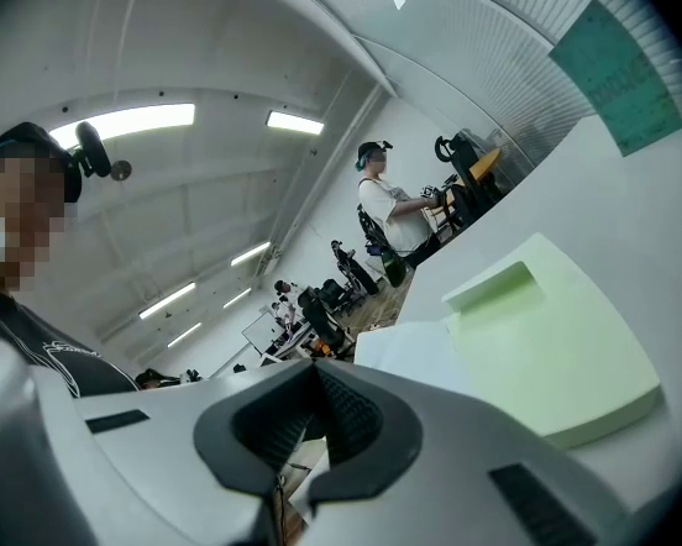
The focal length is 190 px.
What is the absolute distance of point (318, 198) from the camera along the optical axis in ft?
15.657

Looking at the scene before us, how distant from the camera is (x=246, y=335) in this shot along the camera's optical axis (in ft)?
16.539

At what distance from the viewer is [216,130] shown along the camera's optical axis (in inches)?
81.35

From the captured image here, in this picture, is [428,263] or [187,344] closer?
[428,263]

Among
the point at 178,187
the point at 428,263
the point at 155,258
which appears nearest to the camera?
the point at 428,263

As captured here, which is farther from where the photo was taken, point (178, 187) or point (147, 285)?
point (147, 285)

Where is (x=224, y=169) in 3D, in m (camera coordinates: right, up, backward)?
(-2.105, 1.917, -2.778)

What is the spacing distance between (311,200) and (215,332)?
509.5 cm

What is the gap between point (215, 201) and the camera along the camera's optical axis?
10.483 ft

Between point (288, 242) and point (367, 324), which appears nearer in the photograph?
point (367, 324)

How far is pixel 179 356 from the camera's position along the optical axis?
14.516 feet

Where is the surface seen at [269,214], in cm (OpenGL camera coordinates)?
(-208.1, 175.1, -513.8)

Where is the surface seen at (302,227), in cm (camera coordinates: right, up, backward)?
(-115.5, 136.0, -543.0)

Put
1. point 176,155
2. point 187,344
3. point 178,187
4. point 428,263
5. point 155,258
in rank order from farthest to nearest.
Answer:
point 187,344
point 155,258
point 178,187
point 176,155
point 428,263

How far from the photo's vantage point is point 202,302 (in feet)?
17.404

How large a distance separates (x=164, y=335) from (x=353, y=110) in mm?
8088

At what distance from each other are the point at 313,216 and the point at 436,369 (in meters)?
5.191

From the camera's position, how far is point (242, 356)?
5.155m

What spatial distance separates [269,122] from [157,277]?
157.68 inches

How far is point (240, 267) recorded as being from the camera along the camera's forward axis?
218.39 inches

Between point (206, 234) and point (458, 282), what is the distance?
4682 millimetres

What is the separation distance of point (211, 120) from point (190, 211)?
1761 mm

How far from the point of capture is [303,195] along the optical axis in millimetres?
4425
